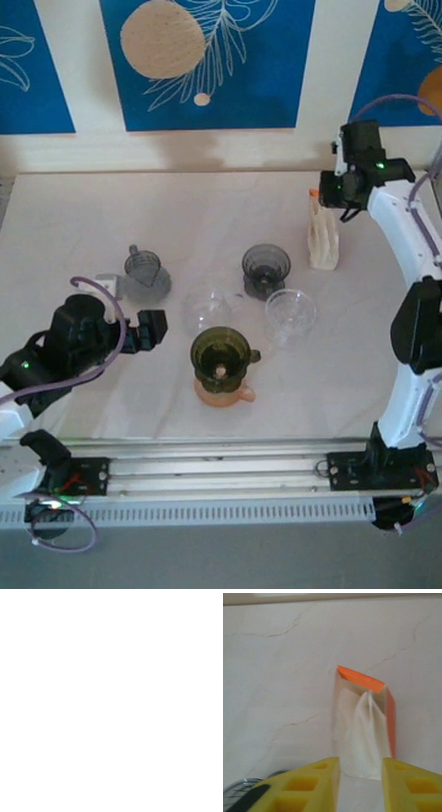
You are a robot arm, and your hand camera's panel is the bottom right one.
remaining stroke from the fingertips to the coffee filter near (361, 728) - 7.9 cm
